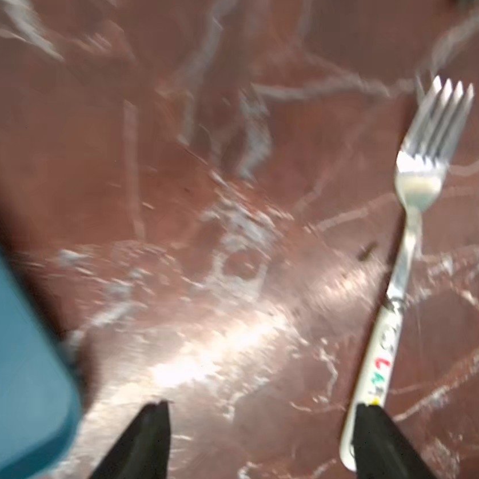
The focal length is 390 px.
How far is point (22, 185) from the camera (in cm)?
17.7
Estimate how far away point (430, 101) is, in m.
0.180
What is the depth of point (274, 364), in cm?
19.7
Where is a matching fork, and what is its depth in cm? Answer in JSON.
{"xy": [432, 137], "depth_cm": 18.0}
